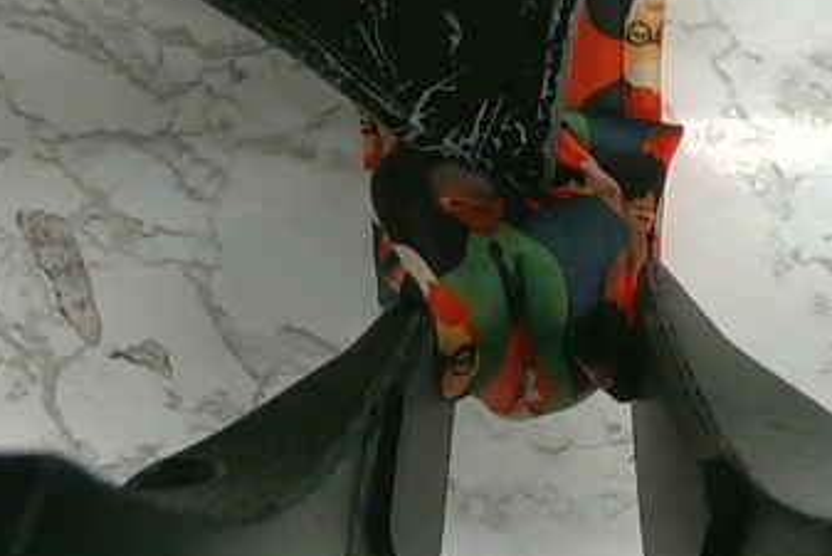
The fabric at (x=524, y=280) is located 0.8 in from the end effector's fingertips.
